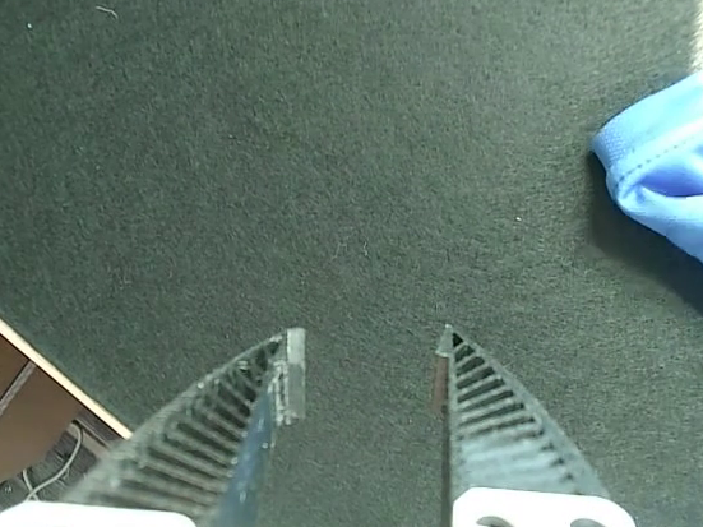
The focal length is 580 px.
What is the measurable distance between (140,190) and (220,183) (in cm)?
3.7

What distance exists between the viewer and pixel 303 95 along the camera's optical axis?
9.13 inches

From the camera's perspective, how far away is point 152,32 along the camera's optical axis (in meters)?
0.244

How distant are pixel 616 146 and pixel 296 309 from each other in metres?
0.136

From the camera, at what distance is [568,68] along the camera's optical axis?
0.210 metres

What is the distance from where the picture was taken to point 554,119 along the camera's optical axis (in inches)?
8.36

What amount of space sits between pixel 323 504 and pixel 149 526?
0.187 m

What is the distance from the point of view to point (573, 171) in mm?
213

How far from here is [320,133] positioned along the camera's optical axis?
0.761ft

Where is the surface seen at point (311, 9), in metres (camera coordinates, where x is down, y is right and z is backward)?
(-0.101, -0.016, -0.228)

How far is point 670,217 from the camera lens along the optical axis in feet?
0.675

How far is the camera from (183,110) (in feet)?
0.801

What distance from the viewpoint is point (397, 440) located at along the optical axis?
23.7 centimetres

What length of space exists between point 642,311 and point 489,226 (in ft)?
0.203

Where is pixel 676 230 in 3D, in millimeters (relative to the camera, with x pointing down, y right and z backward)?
(-12, 115, -207)

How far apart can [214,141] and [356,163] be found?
0.062m

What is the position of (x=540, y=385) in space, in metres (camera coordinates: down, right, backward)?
(0.047, 0.072, -0.224)

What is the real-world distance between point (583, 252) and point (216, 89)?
159 millimetres
